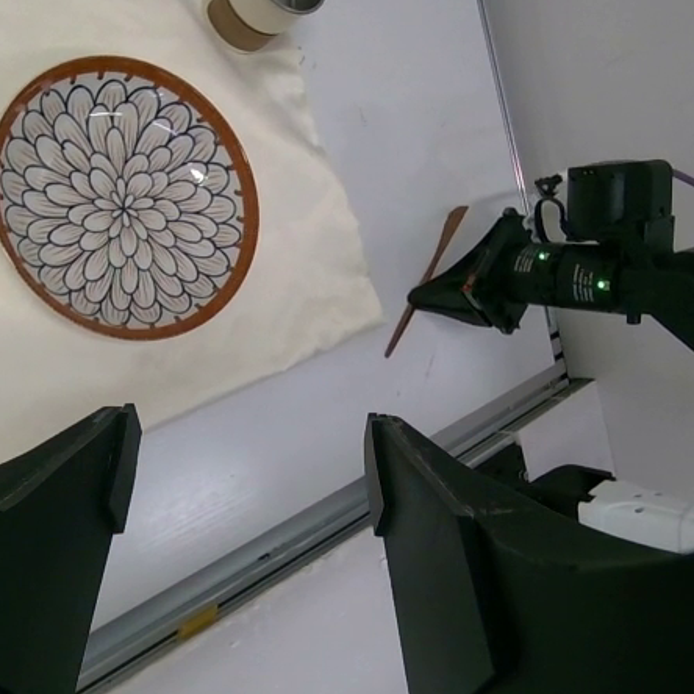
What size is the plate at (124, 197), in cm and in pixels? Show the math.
Actual span: about 20.3 cm
Opposite edges: (57, 65), (189, 328)
Span in the image = sqrt((189 - 57)^2 + (328 - 65)^2) = 294 px
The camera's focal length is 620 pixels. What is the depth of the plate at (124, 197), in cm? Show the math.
Distance = focal length * actual span / span in the image = 620 * 20.3 / 294 = 42.8 cm
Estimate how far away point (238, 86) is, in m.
0.531
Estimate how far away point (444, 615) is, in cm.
8.9
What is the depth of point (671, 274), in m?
0.450
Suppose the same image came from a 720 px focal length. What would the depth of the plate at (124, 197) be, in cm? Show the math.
Distance = focal length * actual span / span in the image = 720 * 20.3 / 294 = 49.7 cm
